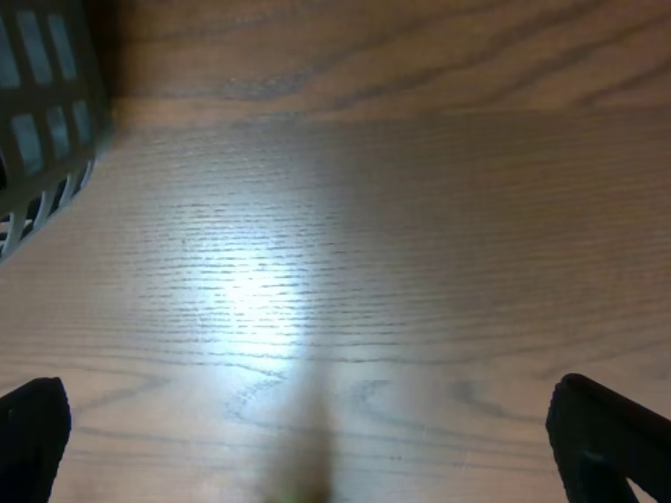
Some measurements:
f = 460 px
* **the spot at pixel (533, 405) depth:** 327 mm
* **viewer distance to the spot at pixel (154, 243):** 286 mm
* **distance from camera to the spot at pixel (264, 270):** 291 mm
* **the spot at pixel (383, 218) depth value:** 273 mm
